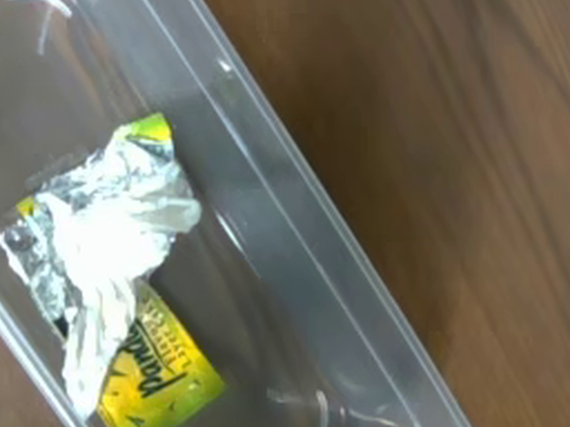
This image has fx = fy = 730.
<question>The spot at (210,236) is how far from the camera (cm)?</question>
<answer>38.3 cm.</answer>
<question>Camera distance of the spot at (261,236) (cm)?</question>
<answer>36.1 cm.</answer>
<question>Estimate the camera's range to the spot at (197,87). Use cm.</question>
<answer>32.2 cm.</answer>
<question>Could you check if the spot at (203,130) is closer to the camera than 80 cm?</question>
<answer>Yes.</answer>
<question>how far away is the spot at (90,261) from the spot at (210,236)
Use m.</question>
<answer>0.087 m.</answer>
